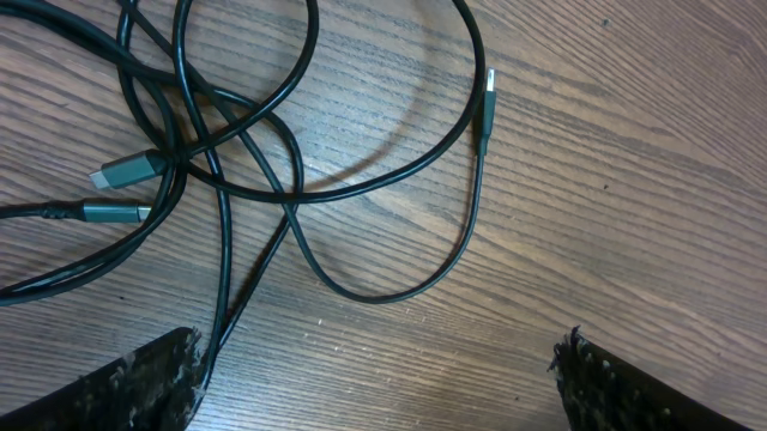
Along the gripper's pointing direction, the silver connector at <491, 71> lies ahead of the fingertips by 7.1 in.
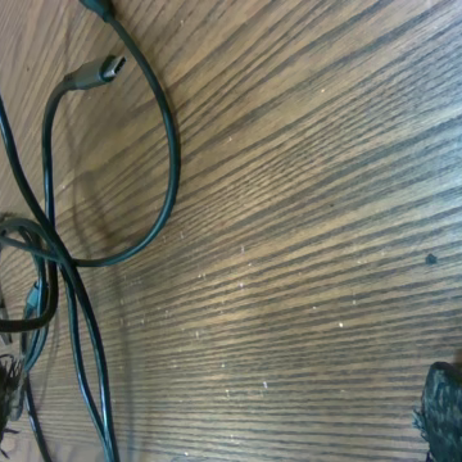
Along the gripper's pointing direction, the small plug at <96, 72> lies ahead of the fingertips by 6.4 in.
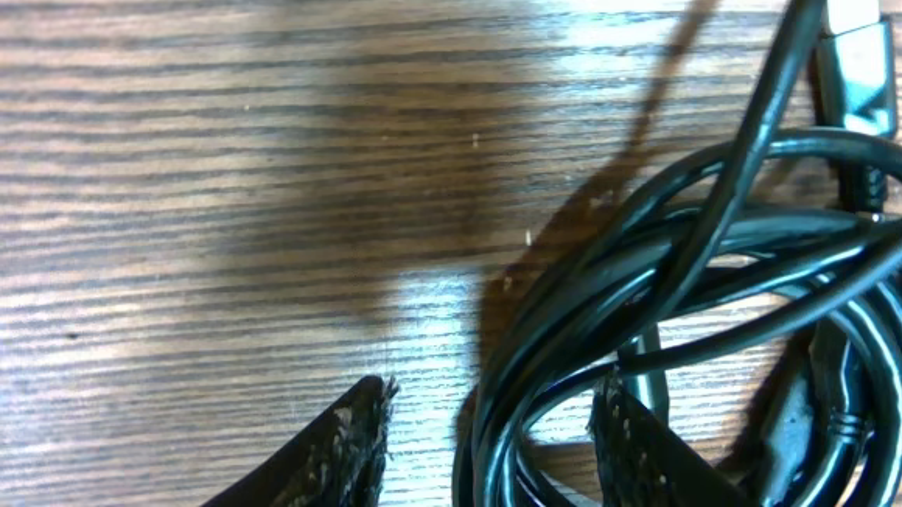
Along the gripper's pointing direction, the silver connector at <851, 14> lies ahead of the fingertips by 1.3 in.
